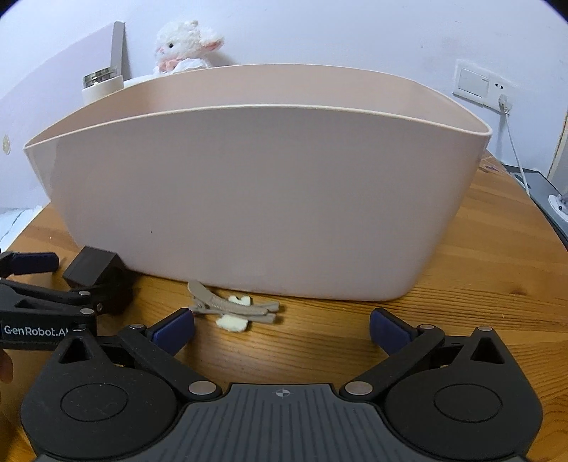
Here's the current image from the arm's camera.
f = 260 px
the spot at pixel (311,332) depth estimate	15.1 centimeters
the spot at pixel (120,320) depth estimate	15.3 centimeters
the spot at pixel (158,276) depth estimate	16.9 centimeters
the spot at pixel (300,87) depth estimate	24.0 centimeters
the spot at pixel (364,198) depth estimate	9.8 centimeters
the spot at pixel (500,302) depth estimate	15.7 centimeters
